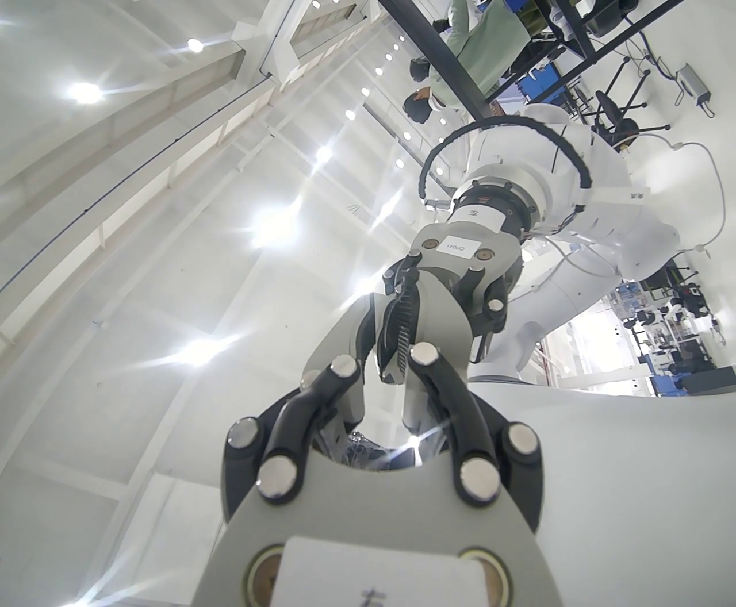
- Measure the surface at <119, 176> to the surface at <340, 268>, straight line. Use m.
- About 3.05 m
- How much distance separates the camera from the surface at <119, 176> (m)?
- About 3.05 m
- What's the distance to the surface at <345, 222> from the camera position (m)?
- About 4.62 m
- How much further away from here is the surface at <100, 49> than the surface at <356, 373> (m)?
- About 2.55 m
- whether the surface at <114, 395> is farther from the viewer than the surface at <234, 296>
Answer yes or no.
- No
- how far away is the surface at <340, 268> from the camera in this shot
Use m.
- About 4.36 m
